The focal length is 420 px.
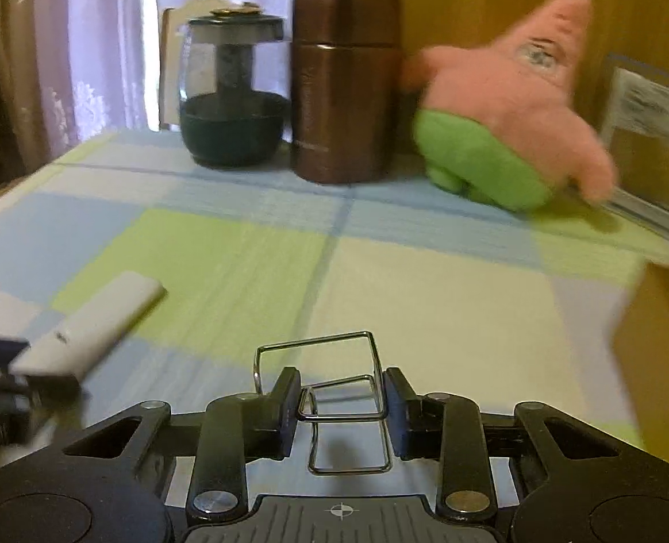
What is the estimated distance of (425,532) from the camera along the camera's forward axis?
50 mm

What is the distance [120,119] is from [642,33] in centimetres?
160.8

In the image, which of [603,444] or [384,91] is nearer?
[603,444]

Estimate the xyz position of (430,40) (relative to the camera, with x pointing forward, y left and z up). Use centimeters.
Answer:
(41.1, -10.3, 25.1)

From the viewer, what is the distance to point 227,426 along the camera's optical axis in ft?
0.27

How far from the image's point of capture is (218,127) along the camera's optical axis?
40.6 centimetres

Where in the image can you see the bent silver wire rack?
(337, 392)

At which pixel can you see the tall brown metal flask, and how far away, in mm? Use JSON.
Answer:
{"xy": [345, 90], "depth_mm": 371}

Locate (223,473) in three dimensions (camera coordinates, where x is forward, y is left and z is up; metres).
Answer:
(0.065, 0.019, -0.034)

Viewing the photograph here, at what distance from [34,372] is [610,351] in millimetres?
344

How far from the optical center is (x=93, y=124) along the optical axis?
4.731ft

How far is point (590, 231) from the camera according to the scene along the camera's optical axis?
1.203ft

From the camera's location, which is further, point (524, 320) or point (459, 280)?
point (459, 280)

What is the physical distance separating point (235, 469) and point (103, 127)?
1746 mm

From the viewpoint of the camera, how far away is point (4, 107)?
4.800 feet

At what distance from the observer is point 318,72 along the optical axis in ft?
1.20

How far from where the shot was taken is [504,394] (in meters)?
0.21

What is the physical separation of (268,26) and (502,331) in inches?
13.64

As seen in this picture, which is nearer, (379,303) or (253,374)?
(253,374)

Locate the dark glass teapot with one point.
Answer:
(233,96)
